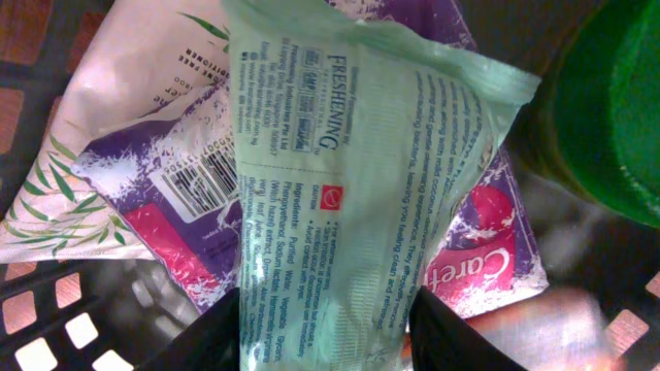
[INFO] sideways offset of the pale green printed plastic packet from fingertips: Right: 1.1 cm.
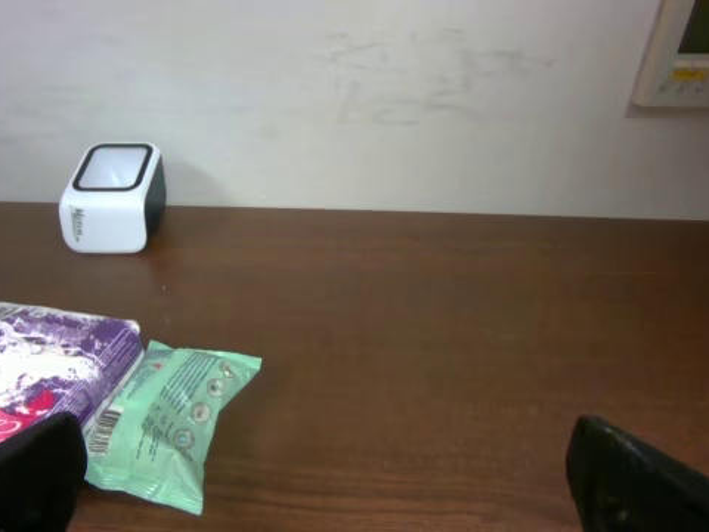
[INFO] sideways offset of the pale green printed plastic packet from fingertips: Left: 9.2 cm.
